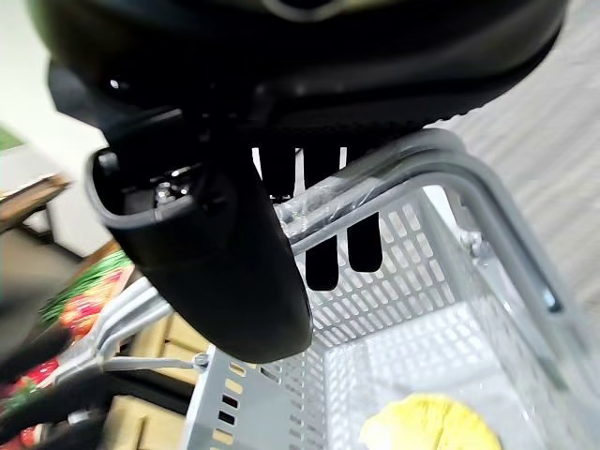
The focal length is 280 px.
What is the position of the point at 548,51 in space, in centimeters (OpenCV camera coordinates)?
(5.4, -4.0, 6.0)

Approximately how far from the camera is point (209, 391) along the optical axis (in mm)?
231

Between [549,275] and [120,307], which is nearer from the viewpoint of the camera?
[549,275]

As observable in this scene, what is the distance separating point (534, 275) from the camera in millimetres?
86

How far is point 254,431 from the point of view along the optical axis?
0.262m

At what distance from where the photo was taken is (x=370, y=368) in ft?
1.124

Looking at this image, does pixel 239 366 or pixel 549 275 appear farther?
pixel 239 366

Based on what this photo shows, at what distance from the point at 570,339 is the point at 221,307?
11.0 centimetres

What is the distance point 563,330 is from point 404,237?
17.9 centimetres

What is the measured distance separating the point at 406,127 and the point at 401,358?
319mm

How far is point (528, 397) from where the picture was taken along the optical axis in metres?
0.198

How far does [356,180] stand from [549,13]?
1.96 inches

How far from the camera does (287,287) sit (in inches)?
2.80

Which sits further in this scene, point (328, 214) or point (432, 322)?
point (432, 322)

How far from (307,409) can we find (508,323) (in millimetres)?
268

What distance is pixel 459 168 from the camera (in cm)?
7.8

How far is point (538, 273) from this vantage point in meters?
0.085

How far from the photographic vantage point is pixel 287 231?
90 mm

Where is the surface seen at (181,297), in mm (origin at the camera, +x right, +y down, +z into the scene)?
(-27, 14, 64)

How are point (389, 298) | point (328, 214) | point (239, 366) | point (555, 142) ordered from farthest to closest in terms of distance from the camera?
point (555, 142) → point (389, 298) → point (239, 366) → point (328, 214)

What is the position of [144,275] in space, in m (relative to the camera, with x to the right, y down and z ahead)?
(-0.033, 0.009, 0.061)

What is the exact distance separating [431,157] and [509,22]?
0.034 metres

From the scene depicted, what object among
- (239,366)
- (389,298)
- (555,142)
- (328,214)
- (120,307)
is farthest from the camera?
(555,142)
